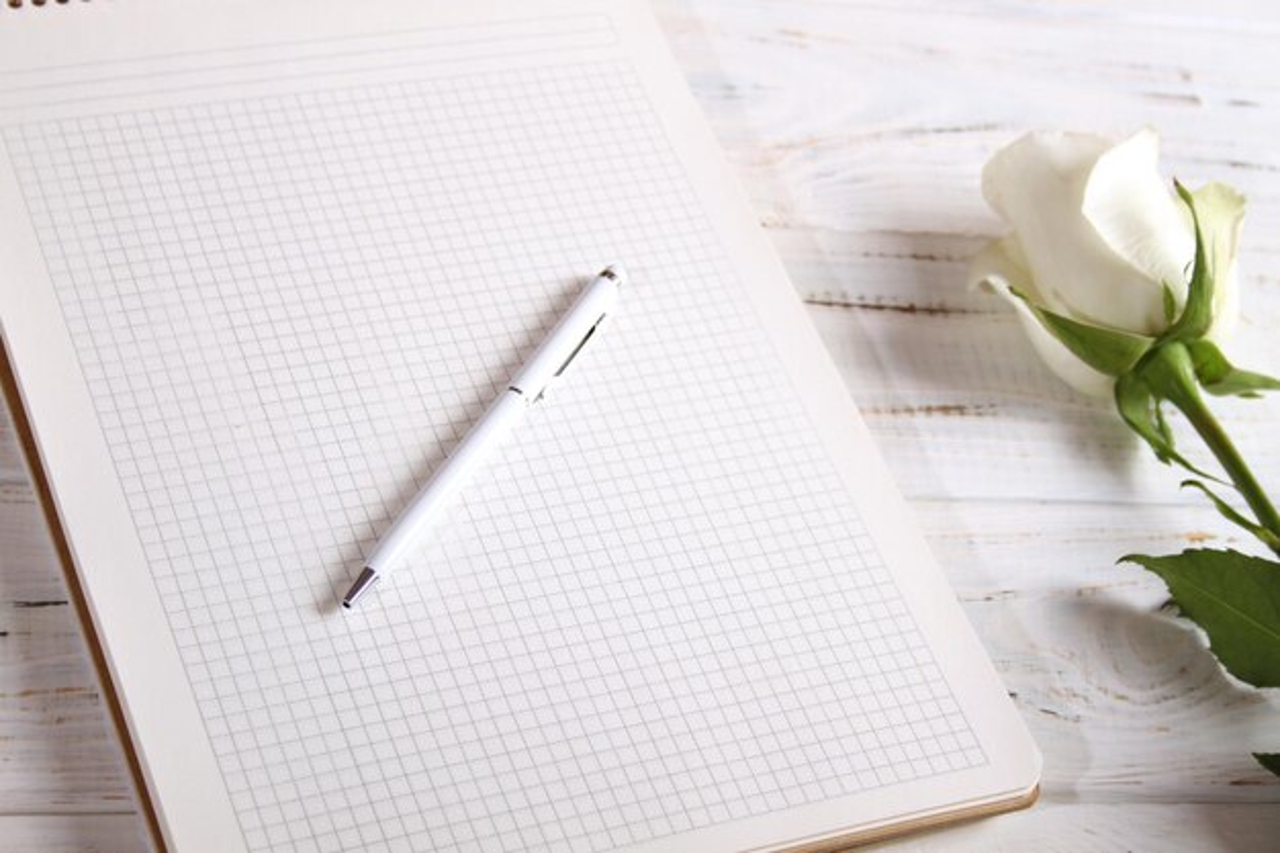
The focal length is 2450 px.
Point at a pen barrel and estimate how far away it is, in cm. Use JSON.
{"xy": [448, 479], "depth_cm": 65.4}
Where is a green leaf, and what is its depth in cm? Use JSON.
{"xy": [1092, 340], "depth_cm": 71.4}
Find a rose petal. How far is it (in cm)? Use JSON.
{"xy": [1068, 234], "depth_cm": 72.4}
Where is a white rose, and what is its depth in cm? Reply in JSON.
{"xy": [1099, 240], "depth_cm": 71.5}
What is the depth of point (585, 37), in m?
0.777
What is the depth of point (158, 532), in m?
0.633
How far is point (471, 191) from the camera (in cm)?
73.0
